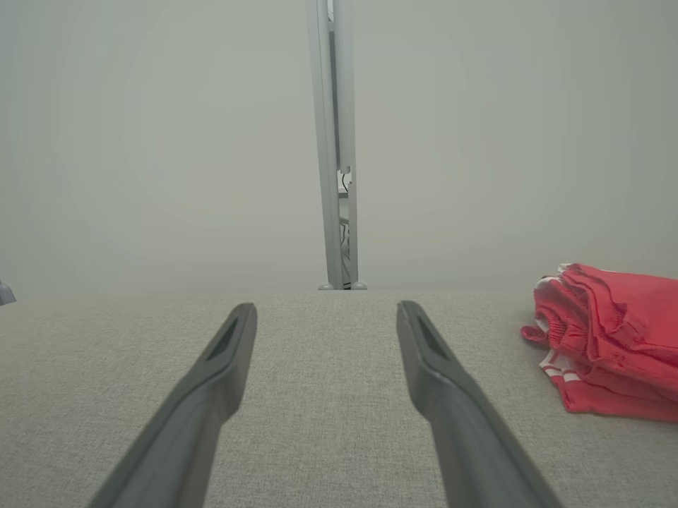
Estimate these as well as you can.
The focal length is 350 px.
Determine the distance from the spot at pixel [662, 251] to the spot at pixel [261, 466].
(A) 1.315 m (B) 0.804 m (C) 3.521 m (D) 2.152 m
(B)
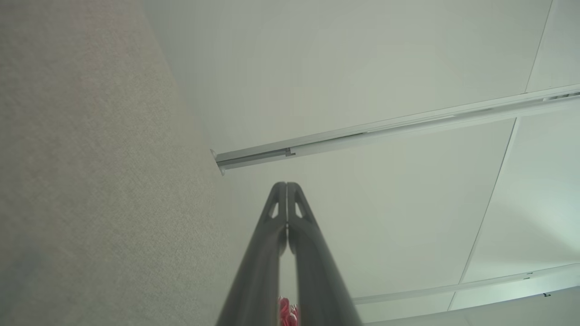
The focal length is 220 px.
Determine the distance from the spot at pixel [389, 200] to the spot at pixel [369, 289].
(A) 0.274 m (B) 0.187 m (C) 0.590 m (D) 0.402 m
(C)
